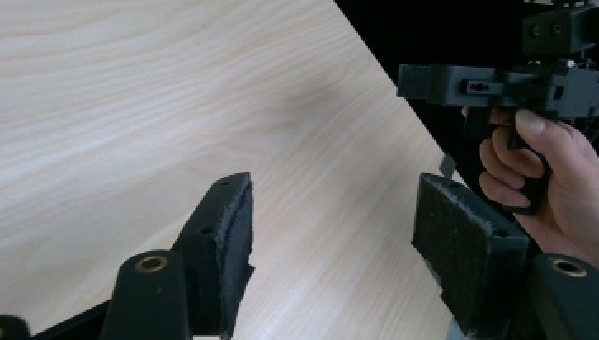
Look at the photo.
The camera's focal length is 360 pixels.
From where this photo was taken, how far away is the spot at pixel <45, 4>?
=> 22.4cm
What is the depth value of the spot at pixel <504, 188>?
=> 27.9cm
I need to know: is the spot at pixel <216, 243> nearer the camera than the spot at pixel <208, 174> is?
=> yes
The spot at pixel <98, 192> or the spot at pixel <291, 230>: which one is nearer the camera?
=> the spot at pixel <98, 192>
